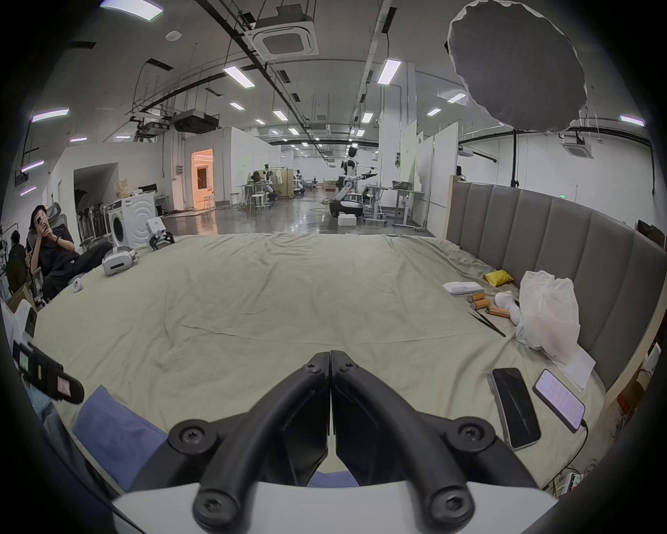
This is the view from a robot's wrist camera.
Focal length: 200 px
range offset the point at 332,145 behind the yellow pouch at 499,278 = 5.549 m
more distant: the point at 411,223 or the point at 207,346 = the point at 411,223
lens-to-point at 437,280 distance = 0.576 m
spatial distance the yellow pouch at 499,278 to the point at 207,346 = 0.854 m
camera range to the point at 191,281 = 0.512 m
greater camera distance (the point at 428,245, the point at 217,177) = the point at 217,177
the point at 191,281 → the point at 217,177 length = 7.099 m
